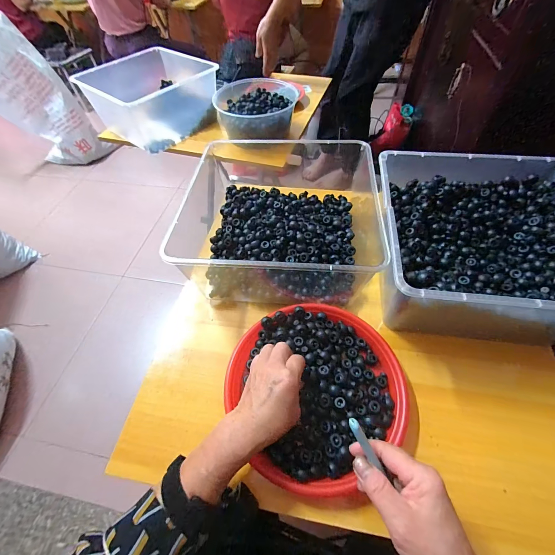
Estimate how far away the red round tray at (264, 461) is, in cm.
38.1
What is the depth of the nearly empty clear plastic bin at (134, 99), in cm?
84.9
